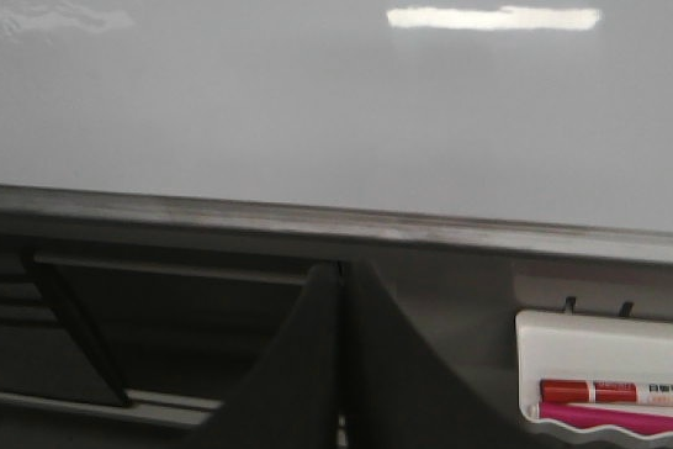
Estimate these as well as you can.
Give me the side offset to the marker @ (556, 391), measured from the fingertips. Answer in mm. Answer: 155 millimeters to the right
Please tell me how far I should go up or down in the end effector's frame to center on the marker @ (556, 391). Answer in mm. Answer: 246 millimeters down
What advance is still needed to bring the fingertips level with the marker @ (556, 391), in mm? Answer: 244 millimeters
